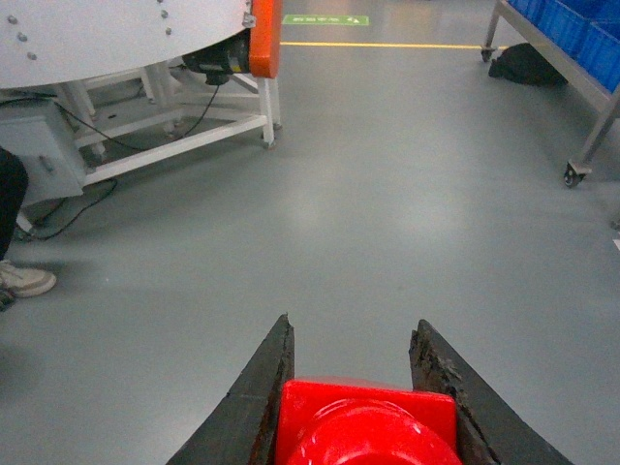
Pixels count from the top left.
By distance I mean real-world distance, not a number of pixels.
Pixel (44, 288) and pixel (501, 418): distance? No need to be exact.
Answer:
roughly 1.6 m
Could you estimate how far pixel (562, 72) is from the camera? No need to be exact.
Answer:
1.8 m from the camera.
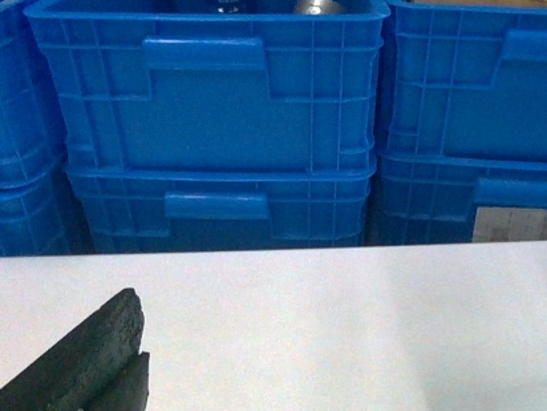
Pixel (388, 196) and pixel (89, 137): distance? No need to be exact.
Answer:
roughly 0.3 m
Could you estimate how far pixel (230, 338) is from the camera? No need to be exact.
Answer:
0.4 m from the camera.
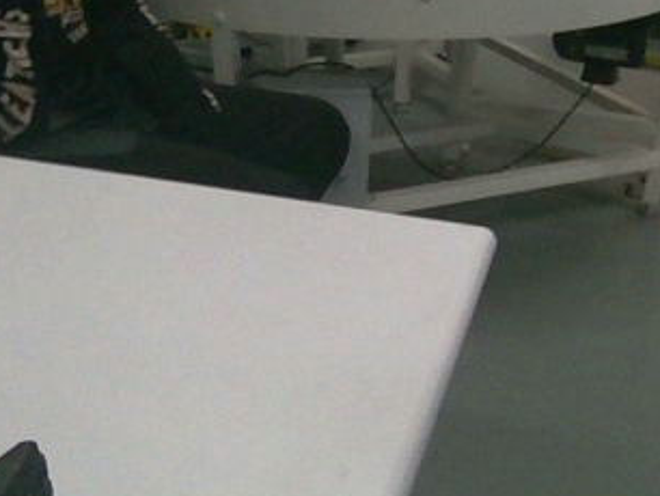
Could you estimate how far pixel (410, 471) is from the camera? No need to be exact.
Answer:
0.5 m from the camera.
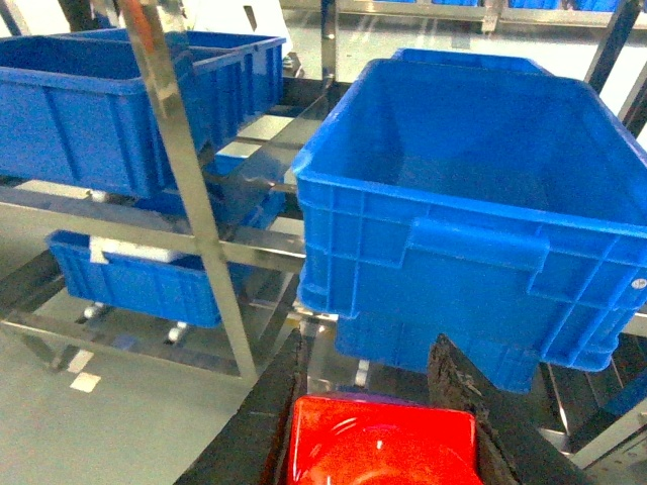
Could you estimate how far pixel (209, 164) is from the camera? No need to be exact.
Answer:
0.5 m from the camera.
